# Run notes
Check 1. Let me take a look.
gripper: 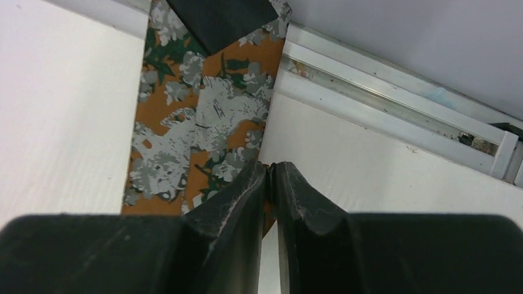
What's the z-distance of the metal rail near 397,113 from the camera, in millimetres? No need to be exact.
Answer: 196 millimetres
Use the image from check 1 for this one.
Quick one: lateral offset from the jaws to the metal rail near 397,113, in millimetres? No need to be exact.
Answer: right 84 millimetres
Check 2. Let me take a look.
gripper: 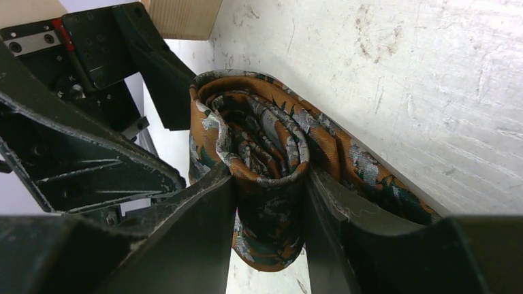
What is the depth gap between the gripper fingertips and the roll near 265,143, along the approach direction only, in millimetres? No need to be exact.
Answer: 12 millimetres
